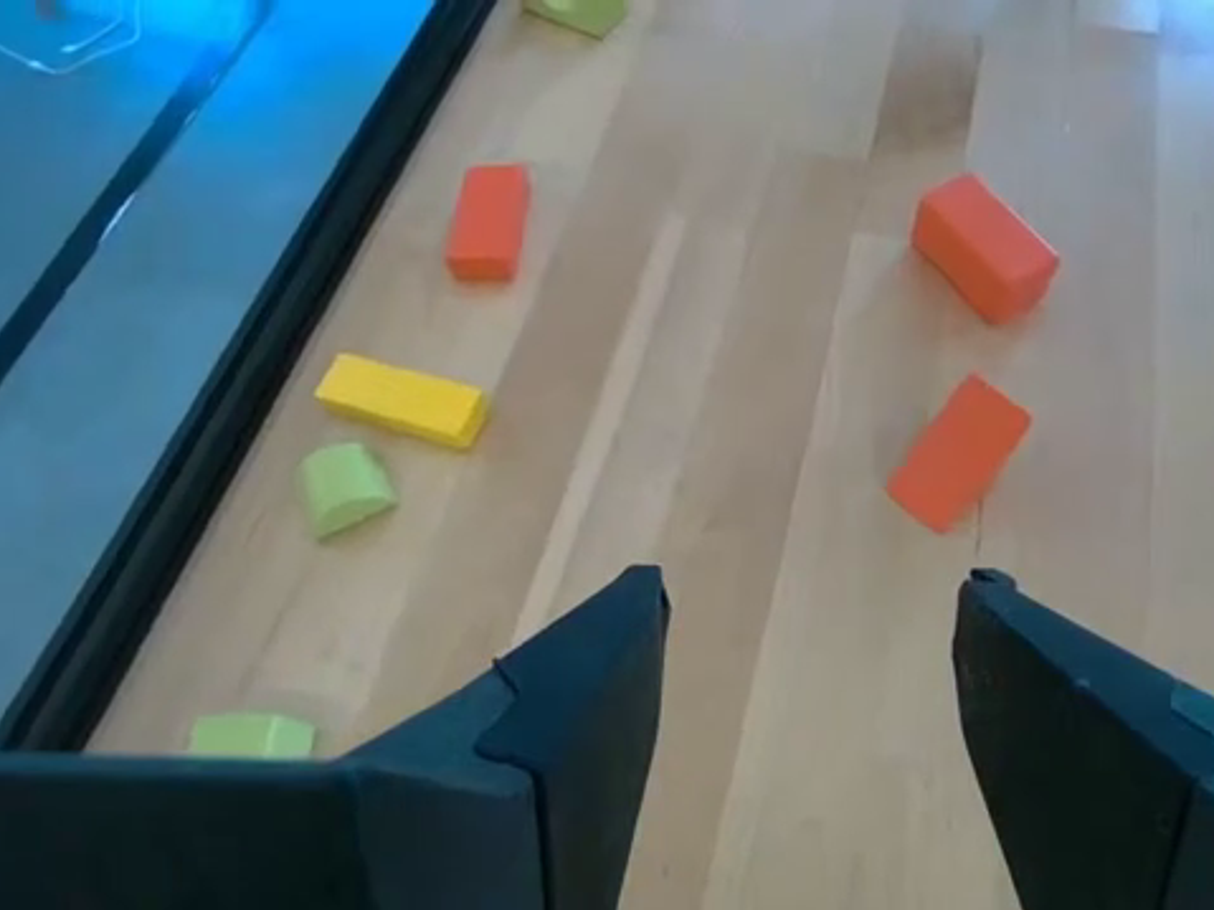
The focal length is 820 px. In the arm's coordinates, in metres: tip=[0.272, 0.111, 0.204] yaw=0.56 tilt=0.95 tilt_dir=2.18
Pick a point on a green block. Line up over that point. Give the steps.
Green block: at (351, 495)
Where the gripper would land: (806, 857)
Error right in the image ≈ -0.177 m
Error up in the image ≈ 0.131 m
Image right, in the arm's axes = (cos(yaw), sin(yaw)) = (cos(0.56), sin(0.56)) = (0.847, 0.531)
Image up, in the arm's axes = (-sin(yaw), cos(yaw)) = (-0.531, 0.847)
Move = error right × image right + error up × image up = -0.177 × (0.847, 0.531) + 0.131 × (-0.531, 0.847) = (-0.219, 0.017) m
New position = tip + move = (0.272, 0.111) + (-0.219, 0.017) = (0.053, 0.128) m
Distance to move = √((-0.219)² + 0.017²) = 0.220 m
Lined up before moving (within 0.02 m)? 0.220 ≥ 0.02, so no
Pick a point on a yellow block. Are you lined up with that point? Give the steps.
Yellow block: at (406, 401)
Where the gripper would land: (806, 857)
Error right in the image ≈ -0.162 m
Error up in the image ≈ 0.176 m
Image right, in the arm's axes = (cos(yaw), sin(yaw)) = (cos(0.56), sin(0.56)) = (0.847, 0.531)
Image up, in the arm's axes = (-sin(yaw), cos(yaw)) = (-0.531, 0.847)
Move = error right × image right + error up × image up = -0.162 × (0.847, 0.531) + 0.176 × (-0.531, 0.847) = (-0.231, 0.063) m
New position = tip + move = (0.272, 0.111) + (-0.231, 0.063) = (0.041, 0.174) m
Distance to move = √((-0.231)² + 0.063²) = 0.239 m
Lined up (within 0.02 m)? 0.239 ≥ 0.02, so no
